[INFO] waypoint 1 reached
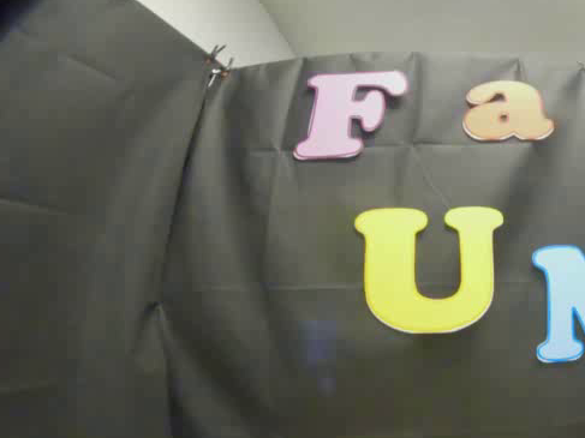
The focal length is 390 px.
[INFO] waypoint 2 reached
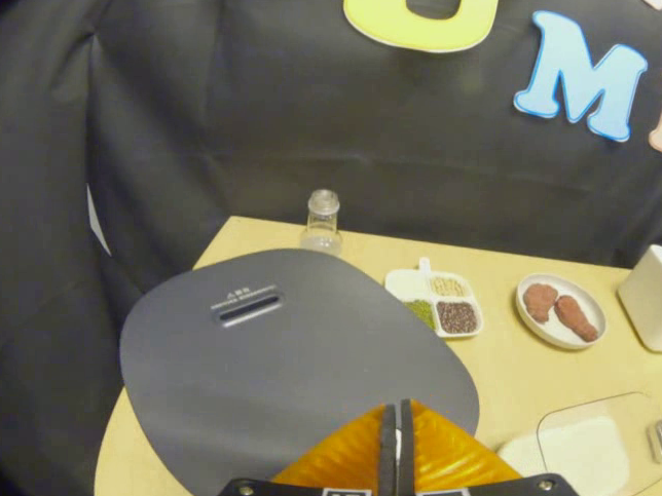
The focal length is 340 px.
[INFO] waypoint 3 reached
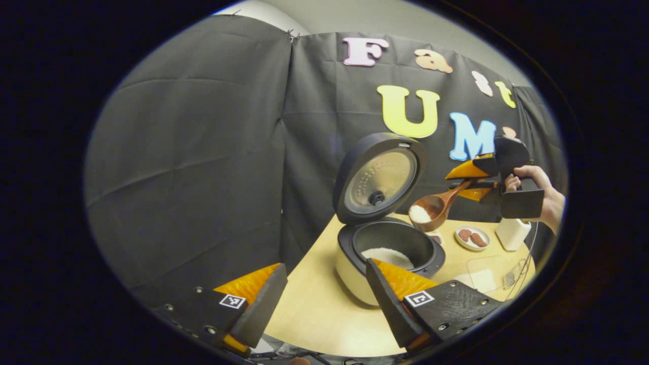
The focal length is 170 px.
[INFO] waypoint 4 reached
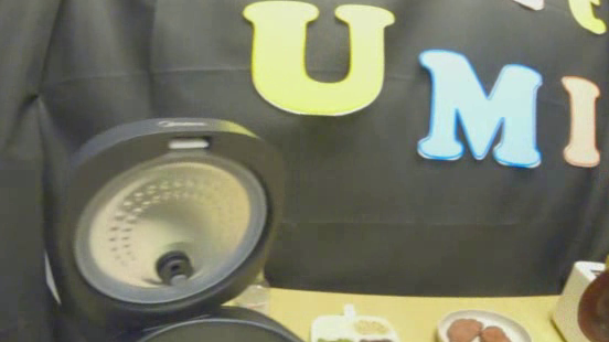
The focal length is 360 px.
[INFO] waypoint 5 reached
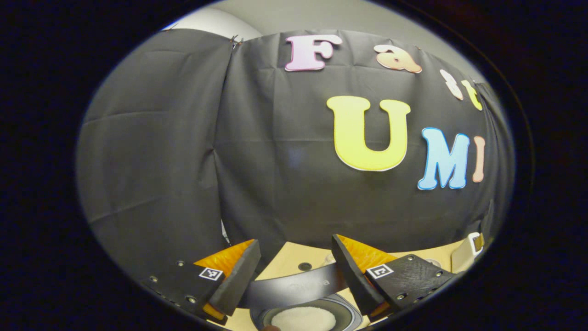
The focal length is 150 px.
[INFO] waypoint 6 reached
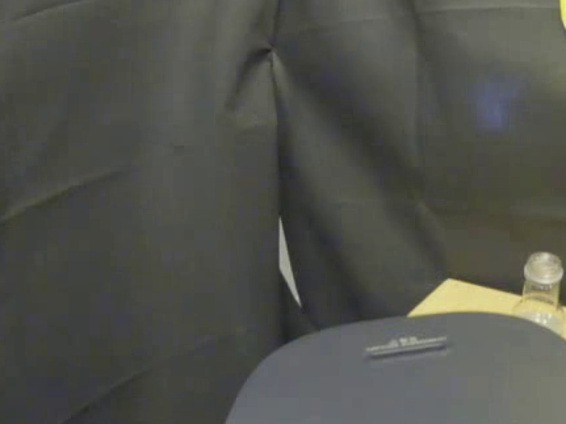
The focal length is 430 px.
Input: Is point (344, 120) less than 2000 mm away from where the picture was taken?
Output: yes
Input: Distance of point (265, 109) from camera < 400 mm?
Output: no
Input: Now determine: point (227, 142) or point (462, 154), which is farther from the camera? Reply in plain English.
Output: Checking point (227, 142) against point (462, 154), the farther from the camera turns out to be point (227, 142).
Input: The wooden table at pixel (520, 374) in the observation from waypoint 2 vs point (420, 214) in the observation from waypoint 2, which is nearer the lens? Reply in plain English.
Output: The nearer to the camera, of the wooden table at pixel (520, 374) in the observation from waypoint 2 and point (420, 214) in the observation from waypoint 2, is the wooden table at pixel (520, 374) in the observation from waypoint 2.
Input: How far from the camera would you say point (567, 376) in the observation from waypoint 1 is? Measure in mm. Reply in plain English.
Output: The estimated depth of point (567, 376) in the observation from waypoint 1 from the camera is 661 mm.
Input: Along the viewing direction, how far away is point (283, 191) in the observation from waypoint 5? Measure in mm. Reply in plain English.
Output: From the lens, point (283, 191) in the observation from waypoint 5 is about 670 mm away.
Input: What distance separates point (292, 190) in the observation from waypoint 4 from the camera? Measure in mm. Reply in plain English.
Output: Point (292, 190) in the observation from waypoint 4 is at a depth of 859 mm.
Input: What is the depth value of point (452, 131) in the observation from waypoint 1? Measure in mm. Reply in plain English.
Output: From the lens, point (452, 131) in the observation from waypoint 1 is about 982 mm away.
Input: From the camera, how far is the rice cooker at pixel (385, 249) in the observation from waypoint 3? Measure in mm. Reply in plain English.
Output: The rice cooker at pixel (385, 249) in the observation from waypoint 3 appears at a camera distance of 471 mm.
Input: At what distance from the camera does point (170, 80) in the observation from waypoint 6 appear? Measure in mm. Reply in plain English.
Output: The z-distance from the camera to point (170, 80) in the observation from waypoint 6 is 756 mm.
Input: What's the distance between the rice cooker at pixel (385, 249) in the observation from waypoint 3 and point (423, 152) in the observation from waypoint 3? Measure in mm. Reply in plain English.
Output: Straight-line distance, the rice cooker at pixel (385, 249) in the observation from waypoint 3 to point (423, 152) in the observation from waypoint 3: 359 mm.
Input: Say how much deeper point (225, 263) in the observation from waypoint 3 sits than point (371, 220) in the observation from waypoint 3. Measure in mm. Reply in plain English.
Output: Subtracting the depth of point (371, 220) in the observation from waypoint 3 from that of point (225, 263) in the observation from waypoint 3 gives 130 mm.
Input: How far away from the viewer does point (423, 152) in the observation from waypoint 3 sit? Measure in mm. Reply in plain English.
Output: The estimated depth of point (423, 152) in the observation from waypoint 3 from the camera is 342 mm.
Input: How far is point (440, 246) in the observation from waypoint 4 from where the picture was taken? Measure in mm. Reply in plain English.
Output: The estimated depth of point (440, 246) in the observation from waypoint 4 from the camera is 886 mm.
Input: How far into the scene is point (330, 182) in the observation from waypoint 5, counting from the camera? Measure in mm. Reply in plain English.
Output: By my estimate, point (330, 182) in the observation from waypoint 5 is 605 mm from the camera.
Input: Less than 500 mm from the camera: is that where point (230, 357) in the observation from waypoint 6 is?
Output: no
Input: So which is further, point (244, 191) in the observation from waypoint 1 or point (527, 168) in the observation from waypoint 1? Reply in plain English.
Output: Of point (244, 191) in the observation from waypoint 1 and point (527, 168) in the observation from waypoint 1, the one sitting further away is point (244, 191) in the observation from waypoint 1.
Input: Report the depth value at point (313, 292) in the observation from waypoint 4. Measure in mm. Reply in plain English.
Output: Point (313, 292) in the observation from waypoint 4 is at a depth of 826 mm.
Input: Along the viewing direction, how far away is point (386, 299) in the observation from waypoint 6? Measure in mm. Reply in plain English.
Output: Along the camera's viewing axis, point (386, 299) in the observation from waypoint 6 is 873 mm out.
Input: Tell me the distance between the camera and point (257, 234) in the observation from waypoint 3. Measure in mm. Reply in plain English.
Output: The range from the camera to point (257, 234) in the observation from waypoint 3 is 764 mm.
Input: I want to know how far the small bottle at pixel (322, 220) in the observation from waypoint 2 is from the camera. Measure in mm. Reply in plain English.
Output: The small bottle at pixel (322, 220) in the observation from waypoint 2 sits 498 mm from the camera.
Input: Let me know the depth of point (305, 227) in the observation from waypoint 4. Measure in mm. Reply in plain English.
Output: The camera is separated from point (305, 227) in the observation from waypoint 4 by 873 mm.
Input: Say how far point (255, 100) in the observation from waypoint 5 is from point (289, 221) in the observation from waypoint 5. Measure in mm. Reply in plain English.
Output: As the crow flies, point (255, 100) in the observation from waypoint 5 to point (289, 221) in the observation from waypoint 5 is 703 mm.
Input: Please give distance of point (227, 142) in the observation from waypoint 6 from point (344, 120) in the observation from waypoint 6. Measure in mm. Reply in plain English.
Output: Measured point to point, point (227, 142) in the observation from waypoint 6 and point (344, 120) in the observation from waypoint 6 are 233 mm apart.
